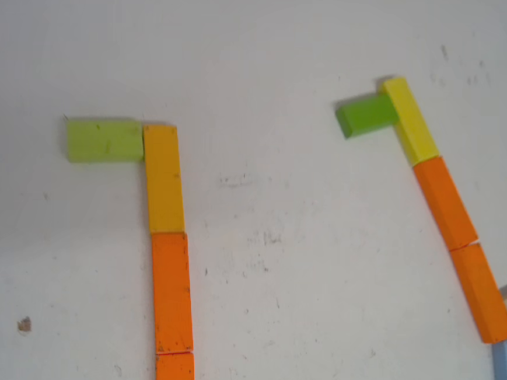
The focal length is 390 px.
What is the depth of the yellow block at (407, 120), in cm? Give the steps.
Actual span ≈ 8.7 cm
Endpoints: (389, 79), (425, 160)
Span in the image = √((425 − 389)² + (160 − 79)²) = 89 px
Depth = focal length × actual span / span in the image = 390 × 8.7 / 89 = 38.1 cm
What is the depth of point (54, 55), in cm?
34.5
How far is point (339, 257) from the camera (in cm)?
36.0
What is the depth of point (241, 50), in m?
0.393
